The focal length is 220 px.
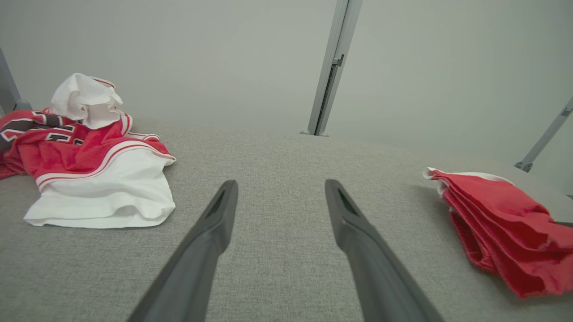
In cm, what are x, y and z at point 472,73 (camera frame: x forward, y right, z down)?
(73.1, 64.0, -33.7)

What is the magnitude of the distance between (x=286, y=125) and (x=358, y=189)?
54.2cm

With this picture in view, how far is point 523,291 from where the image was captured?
0.18 metres

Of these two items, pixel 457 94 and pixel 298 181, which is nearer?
pixel 298 181

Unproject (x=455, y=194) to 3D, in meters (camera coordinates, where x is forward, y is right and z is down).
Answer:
(0.252, 0.198, 0.028)

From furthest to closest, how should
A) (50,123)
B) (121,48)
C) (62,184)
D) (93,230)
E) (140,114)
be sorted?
(140,114) → (121,48) → (50,123) → (62,184) → (93,230)

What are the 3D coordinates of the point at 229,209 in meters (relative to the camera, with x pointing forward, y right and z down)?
(0.087, -0.023, 0.015)

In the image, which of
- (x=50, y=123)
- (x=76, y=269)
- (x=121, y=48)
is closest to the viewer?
(x=76, y=269)

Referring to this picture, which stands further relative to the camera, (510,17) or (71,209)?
(510,17)

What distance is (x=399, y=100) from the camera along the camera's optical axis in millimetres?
775

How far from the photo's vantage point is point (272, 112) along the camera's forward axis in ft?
2.53

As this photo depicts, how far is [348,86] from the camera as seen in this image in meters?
0.74

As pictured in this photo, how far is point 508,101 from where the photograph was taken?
31.37 inches

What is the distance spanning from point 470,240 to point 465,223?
2.7 centimetres

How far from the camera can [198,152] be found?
323 millimetres

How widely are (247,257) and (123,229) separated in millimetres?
117

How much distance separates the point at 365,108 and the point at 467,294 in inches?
27.08

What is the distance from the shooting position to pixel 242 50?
655 millimetres

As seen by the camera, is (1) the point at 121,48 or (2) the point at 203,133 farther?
(1) the point at 121,48

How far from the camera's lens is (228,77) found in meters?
0.70

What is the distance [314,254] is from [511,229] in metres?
0.19

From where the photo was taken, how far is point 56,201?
0.668ft

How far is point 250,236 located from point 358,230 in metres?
0.16
